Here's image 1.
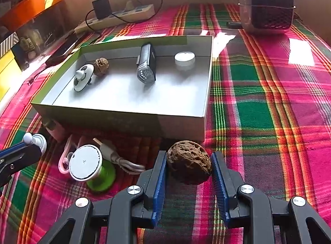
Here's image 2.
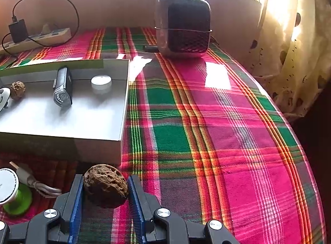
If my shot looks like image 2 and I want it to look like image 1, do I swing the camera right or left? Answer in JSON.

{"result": "left"}

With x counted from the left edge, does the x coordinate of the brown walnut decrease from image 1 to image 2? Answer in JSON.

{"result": "yes"}

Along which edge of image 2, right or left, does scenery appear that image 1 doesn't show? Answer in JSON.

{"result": "right"}

